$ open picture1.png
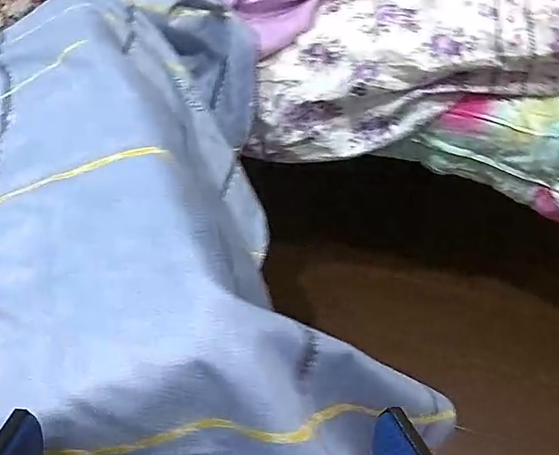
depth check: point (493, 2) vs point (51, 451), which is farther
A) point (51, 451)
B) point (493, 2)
B
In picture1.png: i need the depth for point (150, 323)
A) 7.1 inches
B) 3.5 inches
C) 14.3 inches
A
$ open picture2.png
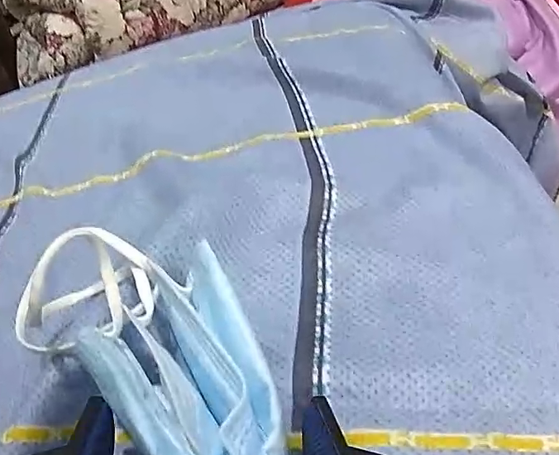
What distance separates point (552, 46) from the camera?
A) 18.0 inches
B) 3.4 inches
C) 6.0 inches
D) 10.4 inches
A
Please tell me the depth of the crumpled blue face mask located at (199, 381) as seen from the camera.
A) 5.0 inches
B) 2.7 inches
A
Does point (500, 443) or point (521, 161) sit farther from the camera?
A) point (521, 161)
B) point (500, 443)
A
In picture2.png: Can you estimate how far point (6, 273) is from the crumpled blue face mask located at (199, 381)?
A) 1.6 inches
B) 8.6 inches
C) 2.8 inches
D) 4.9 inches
D
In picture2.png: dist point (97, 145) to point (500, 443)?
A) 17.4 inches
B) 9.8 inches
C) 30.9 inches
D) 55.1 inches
B
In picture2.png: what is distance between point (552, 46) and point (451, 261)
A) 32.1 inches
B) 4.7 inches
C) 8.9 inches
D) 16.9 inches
D
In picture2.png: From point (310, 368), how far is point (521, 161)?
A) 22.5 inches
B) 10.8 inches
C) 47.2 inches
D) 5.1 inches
D
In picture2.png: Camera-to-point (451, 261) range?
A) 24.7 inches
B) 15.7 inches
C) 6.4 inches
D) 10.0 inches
C
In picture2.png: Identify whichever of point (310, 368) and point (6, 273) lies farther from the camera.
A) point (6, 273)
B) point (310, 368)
A
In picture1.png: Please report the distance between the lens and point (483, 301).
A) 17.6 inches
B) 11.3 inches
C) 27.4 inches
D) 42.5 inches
C
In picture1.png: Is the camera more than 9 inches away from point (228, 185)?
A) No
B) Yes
B
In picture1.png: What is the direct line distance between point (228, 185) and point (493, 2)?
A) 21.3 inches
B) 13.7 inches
B
